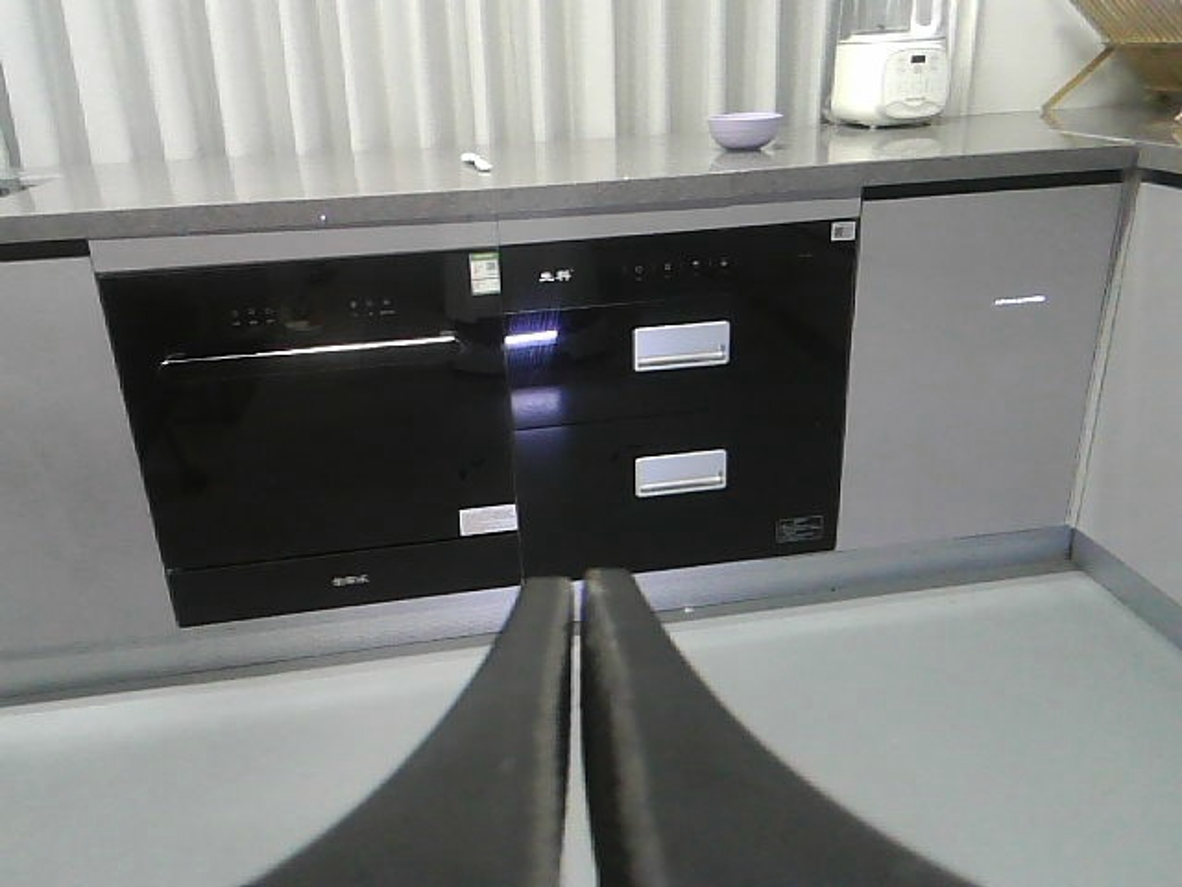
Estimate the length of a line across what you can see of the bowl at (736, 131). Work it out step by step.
Physical span ≈ 11.3 cm
Opposite edges: (710, 131), (776, 131)
Apparent span = 776 - 710 = 66 px
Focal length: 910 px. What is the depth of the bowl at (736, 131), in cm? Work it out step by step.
Depth = focal length * physical span / apparent span = 910 * 11.3 / 66 = 155.8 cm
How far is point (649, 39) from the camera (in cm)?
191.6
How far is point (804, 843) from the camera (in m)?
0.063
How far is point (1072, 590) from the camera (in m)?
1.732
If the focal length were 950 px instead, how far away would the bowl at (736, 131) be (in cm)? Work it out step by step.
Depth = focal length * physical span / apparent span = 950 * 11.3 / 66 = 162.7 cm
